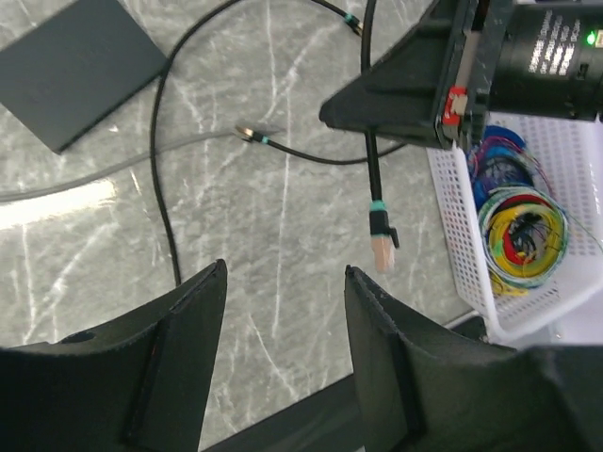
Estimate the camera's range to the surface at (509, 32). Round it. 7 in
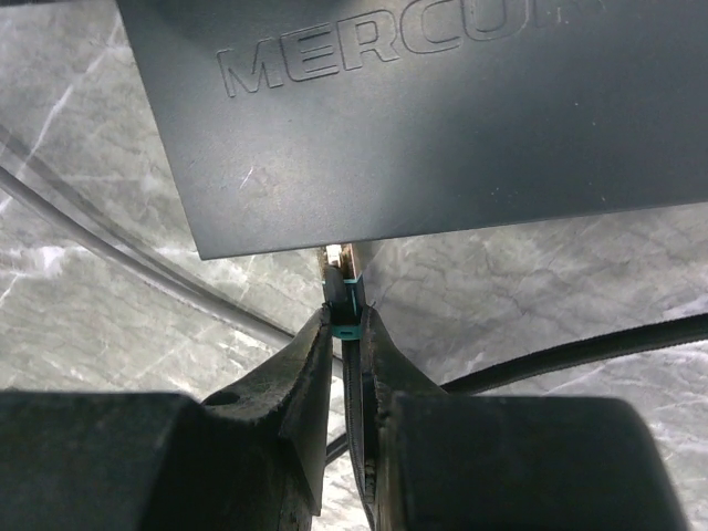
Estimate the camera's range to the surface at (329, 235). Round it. 5 in
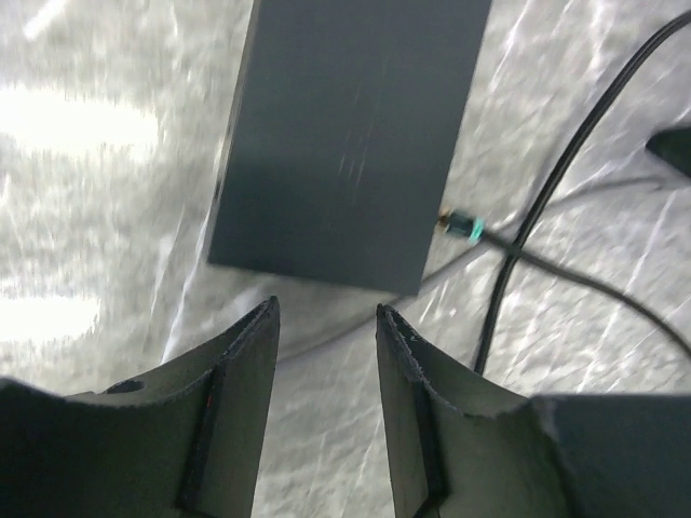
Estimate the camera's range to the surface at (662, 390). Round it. 14 in
